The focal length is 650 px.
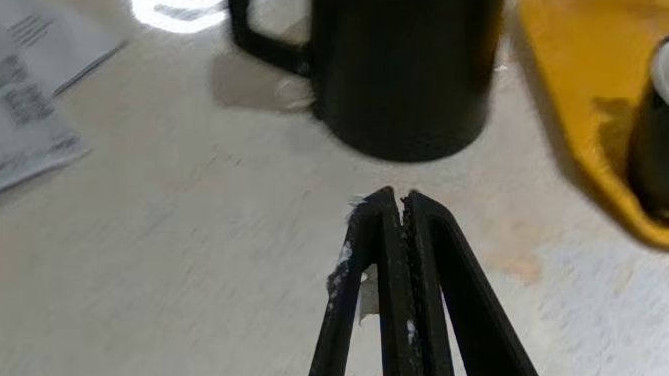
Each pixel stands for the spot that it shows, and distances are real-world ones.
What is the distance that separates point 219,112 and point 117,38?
125 millimetres

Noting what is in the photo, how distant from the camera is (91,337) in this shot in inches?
15.22

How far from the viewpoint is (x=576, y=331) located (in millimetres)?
386

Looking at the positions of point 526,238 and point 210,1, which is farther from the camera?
point 210,1

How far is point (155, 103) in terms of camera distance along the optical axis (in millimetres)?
512

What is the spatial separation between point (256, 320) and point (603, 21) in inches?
15.77

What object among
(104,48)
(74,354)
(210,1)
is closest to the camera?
(74,354)

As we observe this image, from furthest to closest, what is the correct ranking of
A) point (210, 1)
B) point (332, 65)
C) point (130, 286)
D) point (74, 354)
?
point (210, 1)
point (332, 65)
point (130, 286)
point (74, 354)

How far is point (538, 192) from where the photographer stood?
17.90 inches

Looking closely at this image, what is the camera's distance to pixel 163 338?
0.386 m

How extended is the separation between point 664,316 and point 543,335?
77mm

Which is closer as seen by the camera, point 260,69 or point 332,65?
point 332,65

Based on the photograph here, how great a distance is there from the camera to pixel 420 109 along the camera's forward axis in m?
0.442

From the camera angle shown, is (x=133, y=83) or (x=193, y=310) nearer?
(x=193, y=310)

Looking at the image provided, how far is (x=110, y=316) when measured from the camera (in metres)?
0.395

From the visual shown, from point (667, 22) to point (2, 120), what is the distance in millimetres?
544

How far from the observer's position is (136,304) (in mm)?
401

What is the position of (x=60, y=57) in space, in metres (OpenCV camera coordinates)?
(-0.222, -0.105, 0.541)

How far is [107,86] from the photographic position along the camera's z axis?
20.69 inches

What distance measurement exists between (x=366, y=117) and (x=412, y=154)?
43 millimetres

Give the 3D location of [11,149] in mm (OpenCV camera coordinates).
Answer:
(-230, -27, 471)

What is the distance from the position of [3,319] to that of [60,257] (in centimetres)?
5.1

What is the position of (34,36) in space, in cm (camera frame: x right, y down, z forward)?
(-24.9, -12.5, 55.7)
